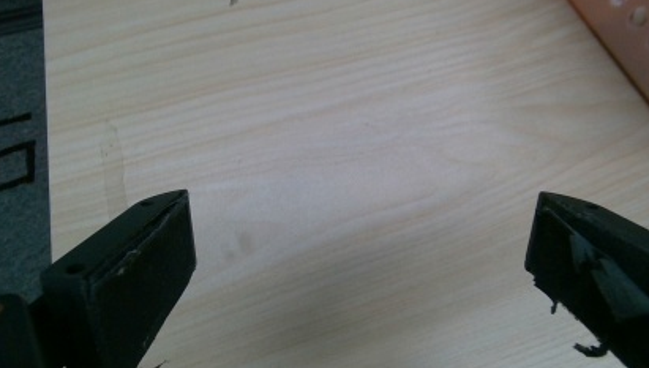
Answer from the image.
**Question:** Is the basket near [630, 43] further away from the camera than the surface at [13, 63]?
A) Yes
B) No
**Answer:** B

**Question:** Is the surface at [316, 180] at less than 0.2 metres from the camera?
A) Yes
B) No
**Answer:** A

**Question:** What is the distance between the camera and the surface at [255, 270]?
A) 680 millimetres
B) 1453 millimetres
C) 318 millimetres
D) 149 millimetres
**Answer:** D

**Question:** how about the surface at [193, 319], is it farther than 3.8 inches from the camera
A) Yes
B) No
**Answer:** A

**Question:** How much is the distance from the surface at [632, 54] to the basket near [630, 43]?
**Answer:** 6 millimetres

